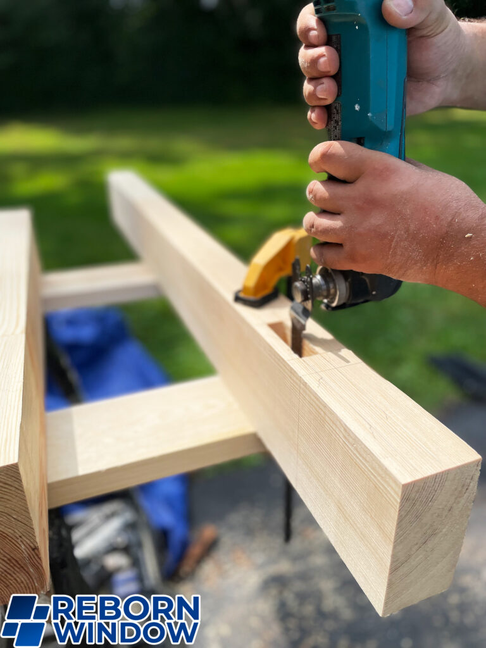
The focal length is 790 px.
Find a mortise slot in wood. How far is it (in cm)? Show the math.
Location: (287, 338)
Edges: (269, 324), (317, 354)
Apparent size = sqrt((317 - 269)^2 + (354 - 324)^2) = 57 px
Physical size: about 5.5 cm
Distance from the camera = focal length * physical size / apparent size = 790 * 5.5 / 57 = 76.2 cm
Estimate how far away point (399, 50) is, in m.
0.63
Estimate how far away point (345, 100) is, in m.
0.65
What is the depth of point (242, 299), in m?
0.80
